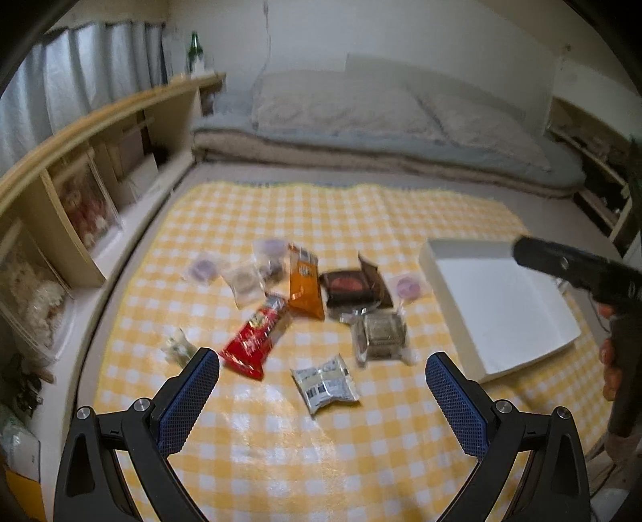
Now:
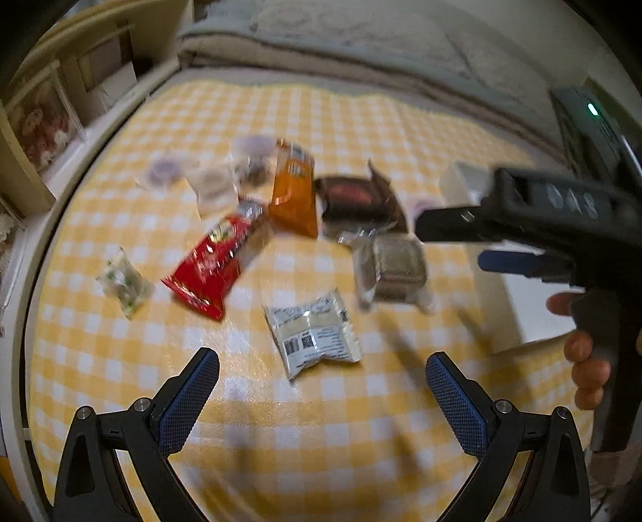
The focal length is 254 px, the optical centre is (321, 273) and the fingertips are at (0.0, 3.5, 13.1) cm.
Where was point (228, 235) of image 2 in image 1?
[262, 322]
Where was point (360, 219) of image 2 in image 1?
[354, 303]
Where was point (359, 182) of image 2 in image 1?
[352, 273]
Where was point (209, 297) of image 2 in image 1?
[253, 364]
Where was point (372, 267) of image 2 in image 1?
[364, 336]
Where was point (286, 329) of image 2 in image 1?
[307, 383]
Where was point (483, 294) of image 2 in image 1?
[457, 343]
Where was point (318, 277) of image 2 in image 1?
[327, 347]
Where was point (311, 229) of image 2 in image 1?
[320, 313]
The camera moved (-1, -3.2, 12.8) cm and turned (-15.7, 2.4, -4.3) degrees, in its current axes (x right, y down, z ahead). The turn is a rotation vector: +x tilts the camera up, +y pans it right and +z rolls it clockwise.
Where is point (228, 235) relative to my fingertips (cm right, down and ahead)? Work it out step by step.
In image 1: (262, 322)
Lens distortion: too large to triangulate
Estimated depth: about 27.4 cm
Right of the camera: about -10.7 cm
Down from the camera: about -4.4 cm
Offset = (right, down, depth) - fingertips = (-10.7, -4.4, 27.4) - (0.0, 3.5, 13.1) = (-10.7, -7.9, 14.3) cm
Between the fingers? no
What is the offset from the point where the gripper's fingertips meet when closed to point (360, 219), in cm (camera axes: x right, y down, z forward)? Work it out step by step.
In image 1: (354, 303)
Lens distortion: too large to triangulate
Estimated depth: about 31.1 cm
Right of the camera: about 4.9 cm
Down from the camera: about -6.7 cm
Offset = (right, down, depth) - fingertips = (4.9, -6.7, 31.1) - (0.0, 3.5, 13.1) = (4.9, -10.2, 18.0) cm
Between the fingers? no
